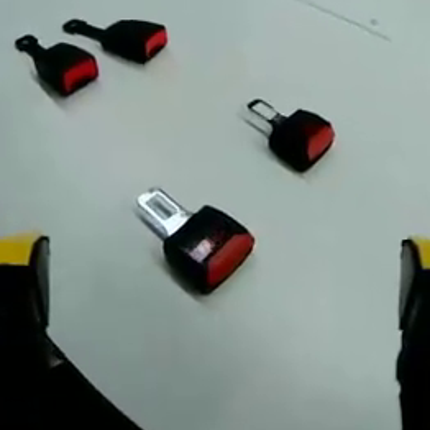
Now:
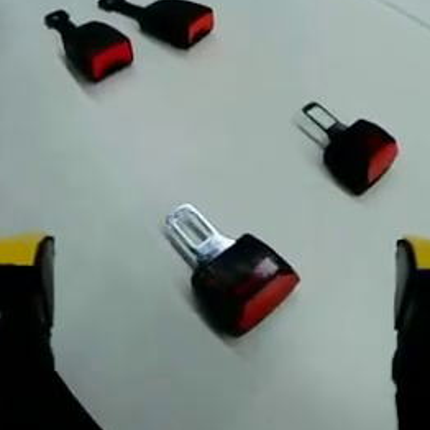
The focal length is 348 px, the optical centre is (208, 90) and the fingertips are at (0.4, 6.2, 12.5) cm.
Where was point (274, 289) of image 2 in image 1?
[233, 247]
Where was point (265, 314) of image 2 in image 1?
[229, 273]
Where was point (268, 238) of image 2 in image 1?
[224, 208]
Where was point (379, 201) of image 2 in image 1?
[321, 176]
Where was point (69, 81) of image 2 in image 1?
[43, 96]
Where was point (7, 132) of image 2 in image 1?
out of view
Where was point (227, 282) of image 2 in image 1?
[194, 248]
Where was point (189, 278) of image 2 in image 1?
[160, 247]
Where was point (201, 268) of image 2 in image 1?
[169, 238]
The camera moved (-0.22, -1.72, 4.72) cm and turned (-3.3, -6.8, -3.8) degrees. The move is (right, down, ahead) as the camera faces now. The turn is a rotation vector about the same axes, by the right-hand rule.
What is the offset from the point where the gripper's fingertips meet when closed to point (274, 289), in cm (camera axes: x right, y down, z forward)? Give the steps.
In image 1: (233, 247)
Lens distortion: too large to triangulate
Depth ≈ 16.8 cm
Right of the camera ≈ 3.7 cm
Down from the camera ≈ 11.1 cm
Offset = (right, down, depth) - fingertips = (3.7, 11.1, 16.8) - (0.4, 6.2, 12.5) = (3.3, 4.9, 4.3) cm
Between the fingers? no
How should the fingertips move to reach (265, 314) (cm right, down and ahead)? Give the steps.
In image 1: (229, 273)
Lens distortion: too large to triangulate
Depth ≈ 16.7 cm
Right of the camera ≈ 3.2 cm
Down from the camera ≈ 12.8 cm
Offset = (right, down, depth) - fingertips = (3.2, 12.8, 16.7) - (0.4, 6.2, 12.5) = (2.8, 6.6, 4.2) cm
Between the fingers? no
